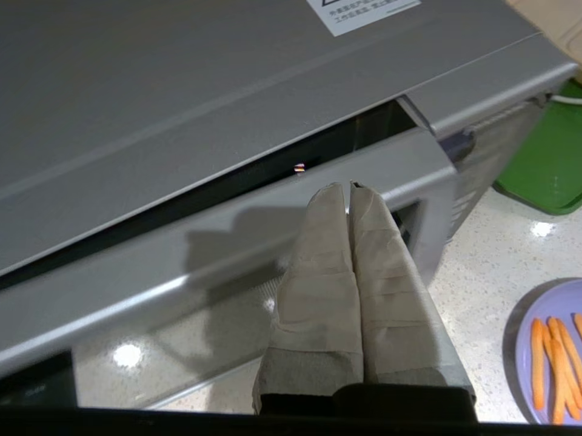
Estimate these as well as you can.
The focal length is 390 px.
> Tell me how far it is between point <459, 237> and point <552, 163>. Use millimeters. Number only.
160
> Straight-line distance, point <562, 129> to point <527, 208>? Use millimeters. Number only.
126
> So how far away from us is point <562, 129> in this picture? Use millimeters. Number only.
485
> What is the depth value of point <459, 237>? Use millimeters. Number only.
450
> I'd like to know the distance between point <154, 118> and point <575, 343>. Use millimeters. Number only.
451
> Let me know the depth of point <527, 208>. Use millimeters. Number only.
455
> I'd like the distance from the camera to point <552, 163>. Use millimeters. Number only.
469
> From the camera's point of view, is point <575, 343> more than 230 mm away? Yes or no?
yes
